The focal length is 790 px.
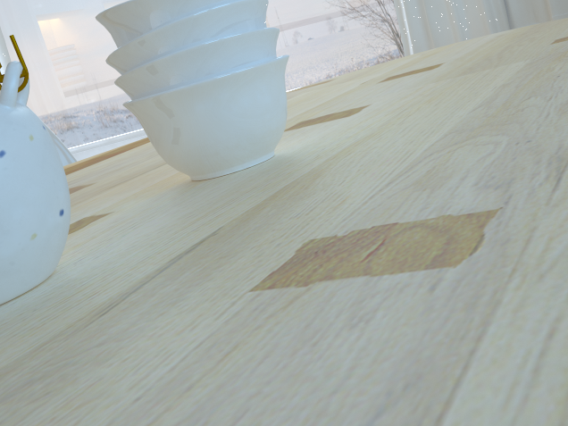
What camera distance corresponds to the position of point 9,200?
41cm

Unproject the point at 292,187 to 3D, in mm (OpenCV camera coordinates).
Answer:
(6, -17, 523)

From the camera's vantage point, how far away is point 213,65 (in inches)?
24.6

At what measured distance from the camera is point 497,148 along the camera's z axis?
1.47ft

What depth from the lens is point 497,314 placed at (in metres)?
0.23

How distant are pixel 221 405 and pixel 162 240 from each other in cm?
26

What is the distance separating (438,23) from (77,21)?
179cm

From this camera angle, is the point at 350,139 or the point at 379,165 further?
the point at 350,139

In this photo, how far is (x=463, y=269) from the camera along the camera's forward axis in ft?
0.89

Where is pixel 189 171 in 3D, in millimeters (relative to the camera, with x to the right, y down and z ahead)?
(-80, -36, 673)

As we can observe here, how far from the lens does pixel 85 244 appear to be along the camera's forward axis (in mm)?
543

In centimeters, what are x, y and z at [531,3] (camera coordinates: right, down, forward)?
(82, -69, 254)

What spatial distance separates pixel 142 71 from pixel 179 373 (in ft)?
1.36

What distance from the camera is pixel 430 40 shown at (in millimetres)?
2741

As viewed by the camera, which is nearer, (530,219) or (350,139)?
(530,219)

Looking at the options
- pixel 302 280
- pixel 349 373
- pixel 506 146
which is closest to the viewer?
pixel 349 373

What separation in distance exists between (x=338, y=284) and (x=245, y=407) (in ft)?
0.29

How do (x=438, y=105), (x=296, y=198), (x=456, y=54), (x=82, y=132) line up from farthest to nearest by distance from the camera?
(x=82, y=132) → (x=456, y=54) → (x=438, y=105) → (x=296, y=198)

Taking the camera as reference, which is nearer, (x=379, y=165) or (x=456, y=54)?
(x=379, y=165)

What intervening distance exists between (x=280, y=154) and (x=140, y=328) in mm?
398

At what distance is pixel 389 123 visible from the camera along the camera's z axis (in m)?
0.68

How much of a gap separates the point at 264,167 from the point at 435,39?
7.14ft

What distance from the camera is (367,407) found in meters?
0.20
